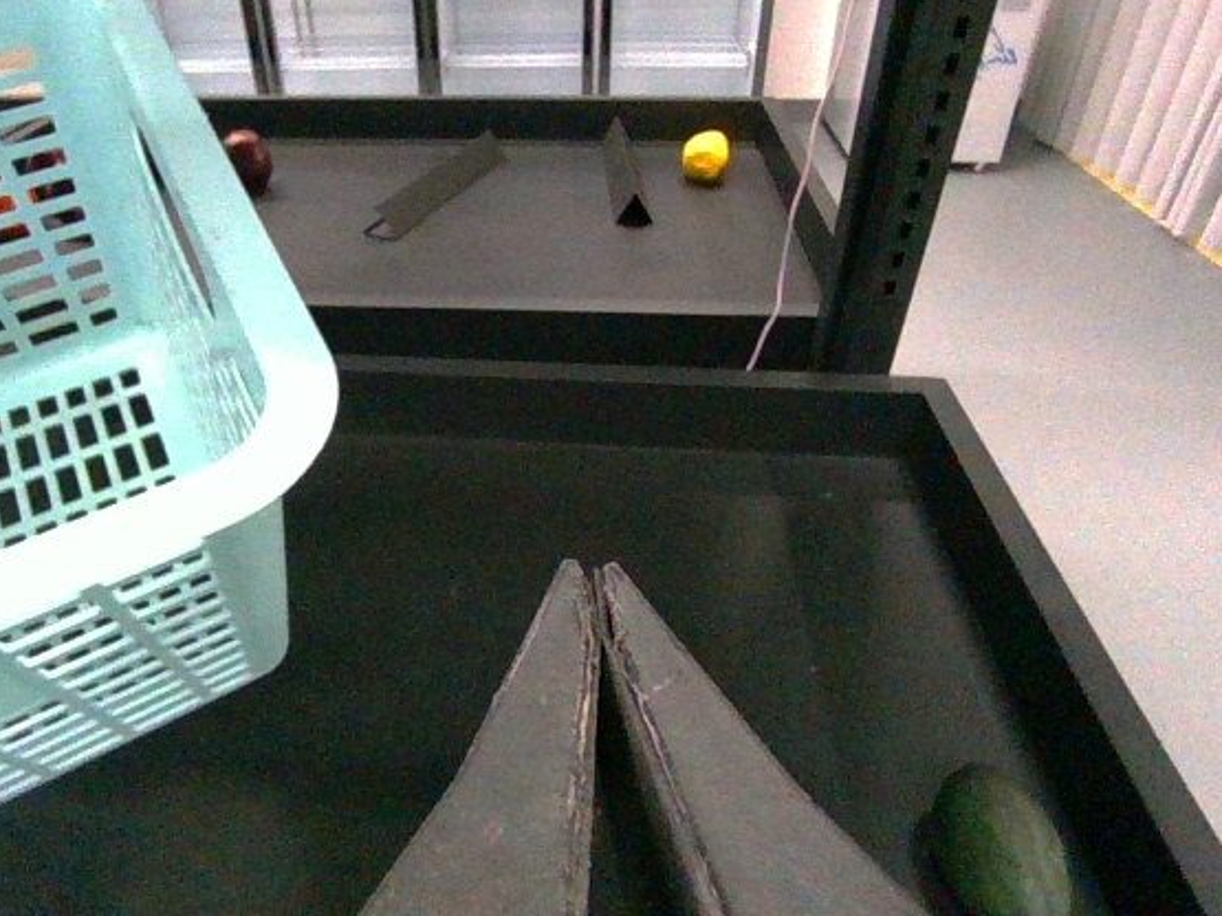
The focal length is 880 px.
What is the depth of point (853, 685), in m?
0.57
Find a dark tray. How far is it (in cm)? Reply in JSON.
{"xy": [1046, 589], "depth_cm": 54.6}
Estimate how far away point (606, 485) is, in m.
0.74
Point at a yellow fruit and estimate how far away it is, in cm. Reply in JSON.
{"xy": [705, 157], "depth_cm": 126.4}
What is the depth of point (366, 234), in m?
1.14
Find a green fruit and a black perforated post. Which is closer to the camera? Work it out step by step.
Green fruit: at (1002, 842), depth ≈ 43.3 cm
Black perforated post: at (925, 104), depth ≈ 63.0 cm
Comparison: 43.3 < 63.0
Closer to the camera: green fruit
